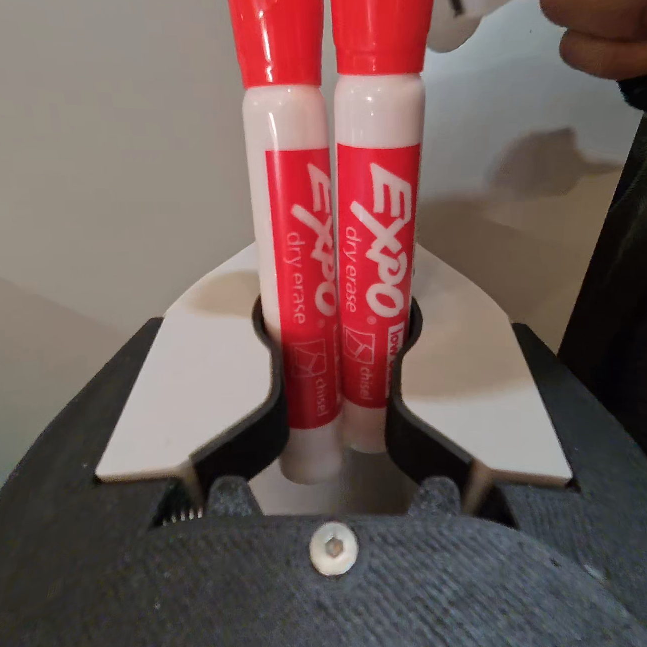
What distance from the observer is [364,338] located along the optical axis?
3.53 inches

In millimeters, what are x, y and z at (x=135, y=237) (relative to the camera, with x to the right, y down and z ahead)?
(-82, -39, 177)

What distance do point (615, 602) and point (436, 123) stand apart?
180mm

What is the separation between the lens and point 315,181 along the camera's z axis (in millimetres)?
74

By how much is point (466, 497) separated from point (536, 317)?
124 millimetres

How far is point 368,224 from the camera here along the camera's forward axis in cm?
7.5

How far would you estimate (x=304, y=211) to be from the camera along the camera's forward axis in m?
0.076

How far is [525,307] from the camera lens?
16.8 centimetres

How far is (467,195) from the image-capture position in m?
0.173

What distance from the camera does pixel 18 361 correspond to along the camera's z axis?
0.174m

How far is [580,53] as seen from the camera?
0.126 metres

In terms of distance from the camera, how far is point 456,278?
0.105m

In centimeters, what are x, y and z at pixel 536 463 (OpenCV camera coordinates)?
(3.4, 2.2, 6.6)

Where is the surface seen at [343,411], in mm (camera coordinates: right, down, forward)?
(6, 21, 105)

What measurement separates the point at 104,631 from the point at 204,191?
0.161m
